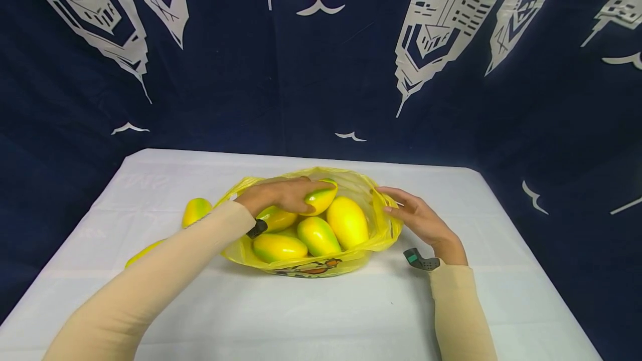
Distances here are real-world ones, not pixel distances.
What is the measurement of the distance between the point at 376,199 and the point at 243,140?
1.262ft

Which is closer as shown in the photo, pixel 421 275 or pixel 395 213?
pixel 395 213

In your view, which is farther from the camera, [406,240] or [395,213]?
[406,240]

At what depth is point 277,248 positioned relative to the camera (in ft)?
1.481

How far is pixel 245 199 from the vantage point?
1.127 ft

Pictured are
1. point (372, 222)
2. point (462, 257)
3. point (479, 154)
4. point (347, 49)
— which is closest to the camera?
point (462, 257)

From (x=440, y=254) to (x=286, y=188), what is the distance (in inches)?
11.73

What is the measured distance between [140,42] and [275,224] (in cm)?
44.8

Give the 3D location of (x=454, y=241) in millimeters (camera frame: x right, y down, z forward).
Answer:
(243, 117, 415)

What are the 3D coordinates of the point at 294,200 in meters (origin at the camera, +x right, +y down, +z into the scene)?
(-0.032, 0.036, 0.389)

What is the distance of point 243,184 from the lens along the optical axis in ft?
1.380

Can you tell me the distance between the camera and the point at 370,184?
479 mm

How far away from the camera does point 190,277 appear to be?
28.8 centimetres

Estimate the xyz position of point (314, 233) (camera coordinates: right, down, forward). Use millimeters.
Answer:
(0, 115, 473)

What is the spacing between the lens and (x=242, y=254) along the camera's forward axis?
1.292 feet

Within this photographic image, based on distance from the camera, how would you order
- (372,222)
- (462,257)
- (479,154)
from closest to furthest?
(462,257) < (372,222) < (479,154)

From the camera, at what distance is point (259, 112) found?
0.561m

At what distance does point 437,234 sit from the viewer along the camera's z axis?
1.375 ft

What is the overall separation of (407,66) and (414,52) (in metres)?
0.030

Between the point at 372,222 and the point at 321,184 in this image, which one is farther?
the point at 372,222

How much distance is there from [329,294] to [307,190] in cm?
22.5

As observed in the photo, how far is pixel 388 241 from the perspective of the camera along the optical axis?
1.454 feet

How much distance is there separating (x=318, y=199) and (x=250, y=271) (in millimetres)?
202
